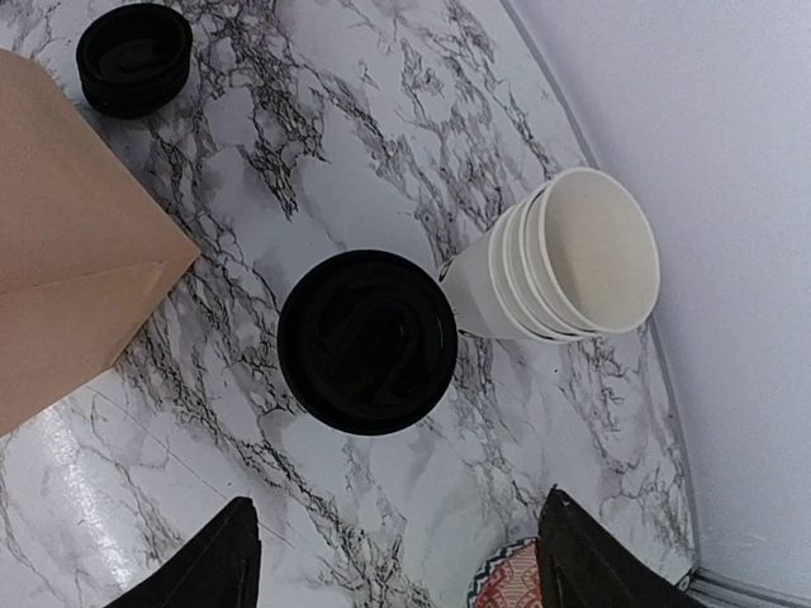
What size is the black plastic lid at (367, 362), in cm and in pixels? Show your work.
True span ≈ 8.6 cm
Edge pixels: (367, 251), (367, 435)
Span in the image = 435 - 251 = 184 px
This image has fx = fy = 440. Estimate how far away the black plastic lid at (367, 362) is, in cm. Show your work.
Distance from the camera = focal length * true span / span in the image = 440 * 8.6 / 184 = 20.6 cm
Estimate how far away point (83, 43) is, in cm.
22.3
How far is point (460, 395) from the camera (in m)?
0.34
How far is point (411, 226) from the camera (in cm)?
34.5
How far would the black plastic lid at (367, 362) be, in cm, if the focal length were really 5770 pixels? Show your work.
Distance from the camera = focal length * true span / span in the image = 5770 * 8.6 / 184 = 269.7 cm
